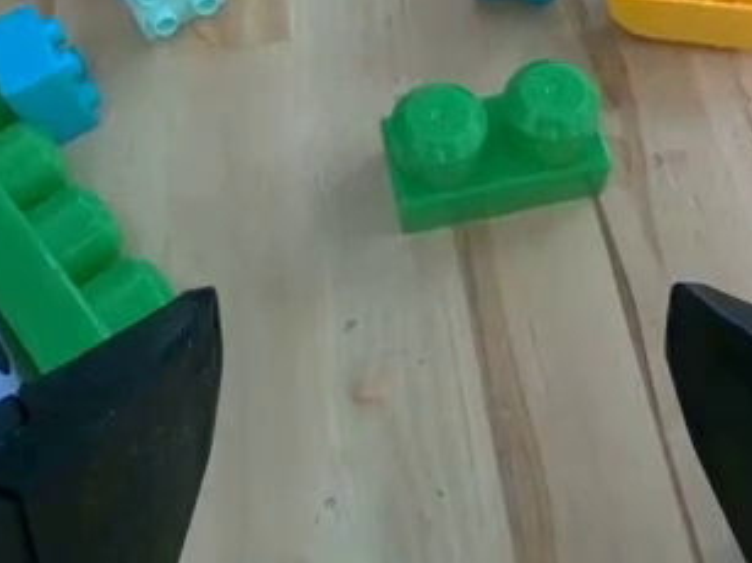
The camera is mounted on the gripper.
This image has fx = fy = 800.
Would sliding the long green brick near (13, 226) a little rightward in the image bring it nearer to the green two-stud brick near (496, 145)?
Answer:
yes
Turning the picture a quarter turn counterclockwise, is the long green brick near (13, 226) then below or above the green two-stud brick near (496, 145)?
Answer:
below
